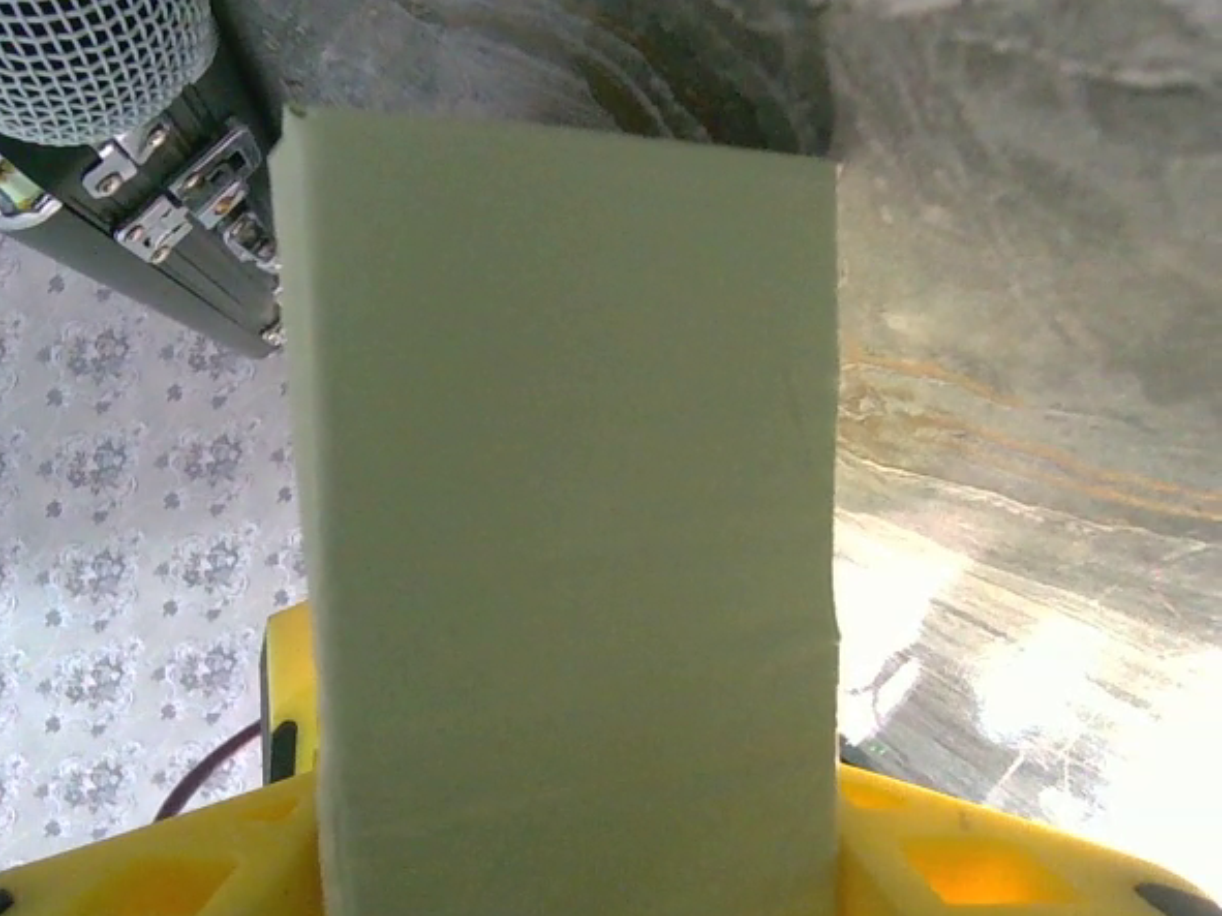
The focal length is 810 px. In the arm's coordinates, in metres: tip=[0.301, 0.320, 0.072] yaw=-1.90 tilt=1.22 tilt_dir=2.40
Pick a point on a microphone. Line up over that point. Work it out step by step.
Microphone: at (98, 131)
Going straight down, the gripper lands at: (904, 470)
Offset right in the picture ≈ -0.120 m
Offset up in the picture ≈ -0.023 m (measured in the arm's xy plane; from this camera angle, the point appears above the landing spot)
Picture right, in the arm's axes = (cos(yaw), sin(yaw)) = (cos(-1.90), sin(-1.90)) = (-0.323, -0.946)
Picture up, in the arm's axes = (-sin(yaw), cos(yaw)) = (0.946, -0.323)
Move = offset right * picture right + offset up * picture up = -0.120 * (-0.323, -0.946) + (-0.023) * (0.946, -0.323) = (0.017, 0.121) m
Target = tip + move = (0.301, 0.320) + (0.017, 0.121) = (0.318, 0.441) m
Distance to move = sqrt(0.017^2 + 0.121^2) = 0.122 m
Already lined up (within 0.02 m)? 0.122 >= 0.02, so no
